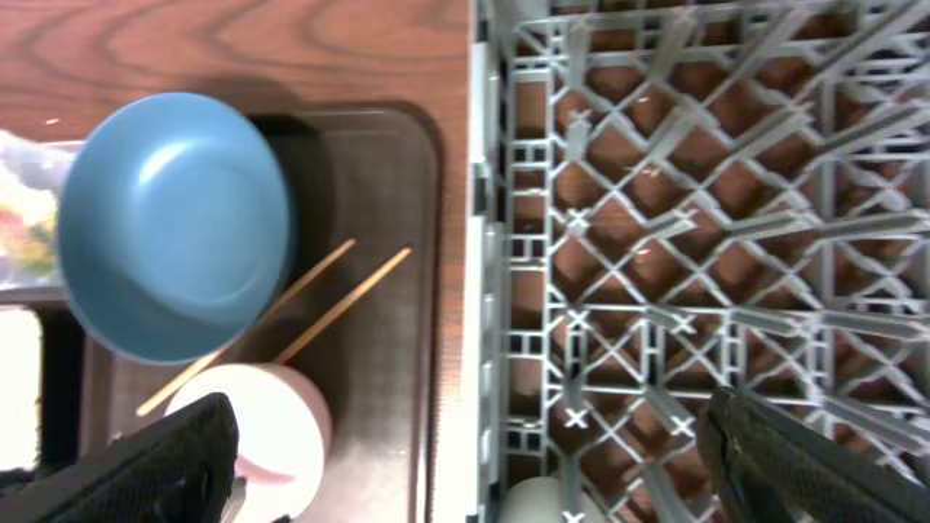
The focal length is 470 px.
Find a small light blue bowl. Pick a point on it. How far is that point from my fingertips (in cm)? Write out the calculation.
Where the fingertips would meet: at (459, 432), depth: about 9.5 cm
Small light blue bowl: at (176, 211), depth: about 39.8 cm
Ahead = object depth - fingertip depth = 39.8 - 9.5 = 30.3 cm
Right of the fingertips: about -24.1 cm
Down from the fingertips: about -7.5 cm
Distance = sqrt(ahead^2 + right^2 + down^2) = sqrt(30.3^2 + (-24.1)^2 + (-7.5)^2) = 39.4 cm
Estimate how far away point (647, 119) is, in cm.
32.3
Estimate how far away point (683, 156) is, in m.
0.32
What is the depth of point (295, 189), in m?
0.38
